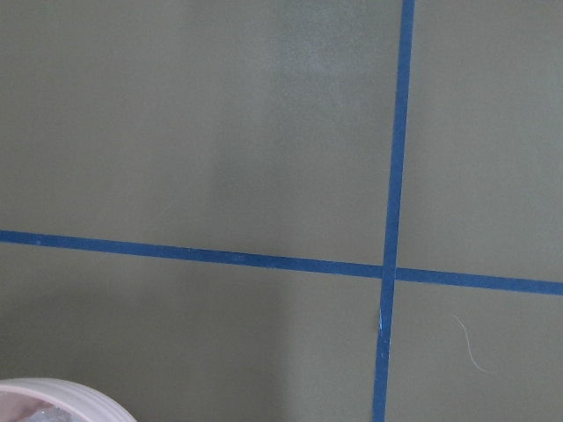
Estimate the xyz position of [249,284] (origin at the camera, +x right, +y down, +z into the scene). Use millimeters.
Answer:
(-27, 60, 328)

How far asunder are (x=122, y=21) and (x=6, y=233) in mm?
205

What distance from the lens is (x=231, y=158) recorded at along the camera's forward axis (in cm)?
33.7

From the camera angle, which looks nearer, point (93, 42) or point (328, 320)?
point (328, 320)

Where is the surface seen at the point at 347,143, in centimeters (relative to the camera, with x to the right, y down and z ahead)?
(5.4, -5.4, 33.4)

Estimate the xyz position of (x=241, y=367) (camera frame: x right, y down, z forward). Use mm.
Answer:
(-33, 125, 323)

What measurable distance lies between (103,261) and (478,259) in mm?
303

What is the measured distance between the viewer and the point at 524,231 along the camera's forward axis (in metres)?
0.32

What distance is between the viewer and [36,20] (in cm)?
35.5

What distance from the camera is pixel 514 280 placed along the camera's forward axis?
31.9 cm

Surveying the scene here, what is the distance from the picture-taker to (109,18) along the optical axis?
0.35 metres

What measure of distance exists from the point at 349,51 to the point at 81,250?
0.28 m

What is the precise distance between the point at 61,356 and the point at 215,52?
0.28m

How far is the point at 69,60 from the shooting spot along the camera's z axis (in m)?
0.35

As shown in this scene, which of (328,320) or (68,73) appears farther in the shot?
(68,73)

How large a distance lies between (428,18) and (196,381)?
353 millimetres

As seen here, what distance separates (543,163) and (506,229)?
0.06 metres

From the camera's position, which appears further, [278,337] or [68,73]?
[68,73]

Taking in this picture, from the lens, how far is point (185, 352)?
0.33m

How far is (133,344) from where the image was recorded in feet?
1.08

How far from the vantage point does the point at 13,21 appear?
1.168 feet
